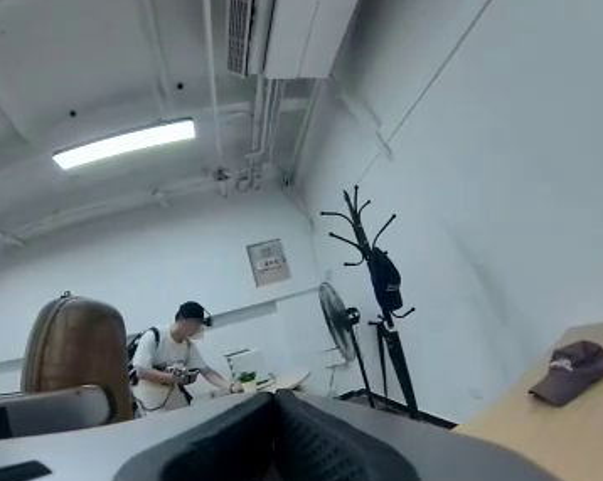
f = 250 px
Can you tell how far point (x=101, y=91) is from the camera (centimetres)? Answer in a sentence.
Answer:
Along the camera's viewing axis, point (x=101, y=91) is 209.2 cm out.
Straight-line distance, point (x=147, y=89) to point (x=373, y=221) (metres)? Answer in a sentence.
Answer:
Going straight from point (x=147, y=89) to point (x=373, y=221) covers 2.798 m.
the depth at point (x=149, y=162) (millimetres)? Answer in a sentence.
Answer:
Point (x=149, y=162) lies at roughly 3195 mm from the camera.
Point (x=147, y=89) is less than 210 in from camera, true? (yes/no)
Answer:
yes
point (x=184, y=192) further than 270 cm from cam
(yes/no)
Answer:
yes
